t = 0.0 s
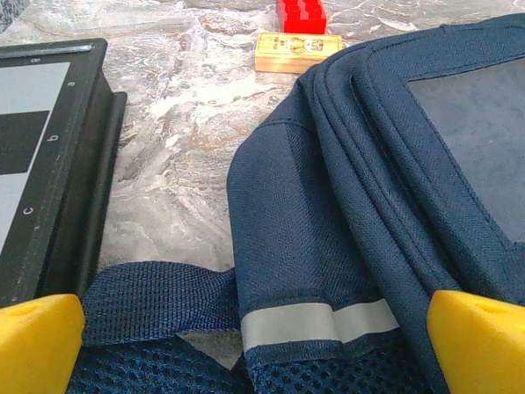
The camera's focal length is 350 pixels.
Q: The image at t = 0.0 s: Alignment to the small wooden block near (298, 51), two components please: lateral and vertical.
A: 32 mm to the right, then 51 mm up
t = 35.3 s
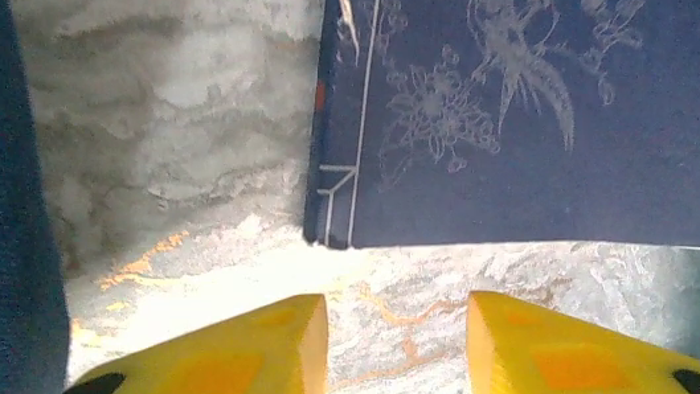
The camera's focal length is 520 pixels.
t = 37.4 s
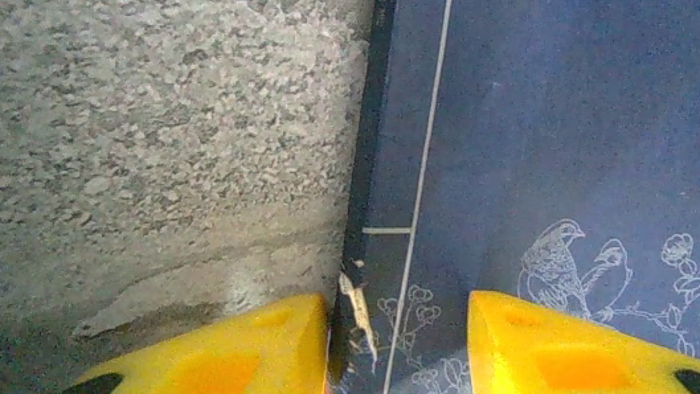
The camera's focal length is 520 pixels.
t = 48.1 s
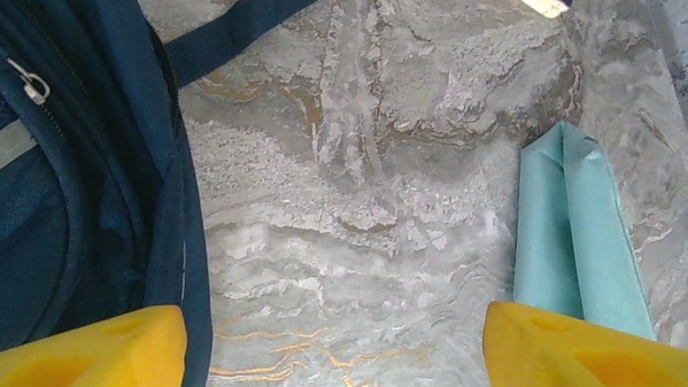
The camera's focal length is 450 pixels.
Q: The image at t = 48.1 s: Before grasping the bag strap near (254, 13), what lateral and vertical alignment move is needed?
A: 44 mm to the left, then 37 mm up
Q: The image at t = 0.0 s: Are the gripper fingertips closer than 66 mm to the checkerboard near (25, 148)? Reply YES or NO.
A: NO
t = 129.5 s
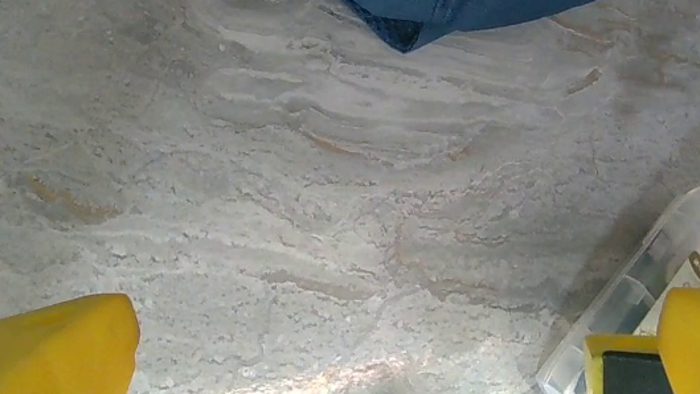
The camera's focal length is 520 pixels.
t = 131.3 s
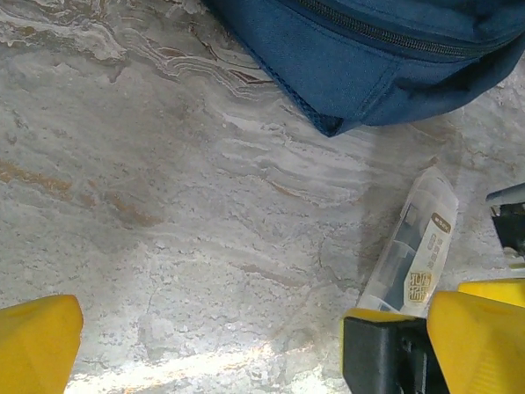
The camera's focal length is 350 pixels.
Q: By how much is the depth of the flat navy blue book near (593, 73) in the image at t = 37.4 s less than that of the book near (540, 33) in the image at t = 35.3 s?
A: 37 mm
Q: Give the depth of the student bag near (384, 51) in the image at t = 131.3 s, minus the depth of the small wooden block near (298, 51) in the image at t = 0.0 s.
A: -53 mm
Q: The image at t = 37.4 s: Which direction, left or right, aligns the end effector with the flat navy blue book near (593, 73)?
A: Right
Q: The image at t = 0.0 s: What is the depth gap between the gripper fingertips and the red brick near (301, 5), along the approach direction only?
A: Around 232 mm
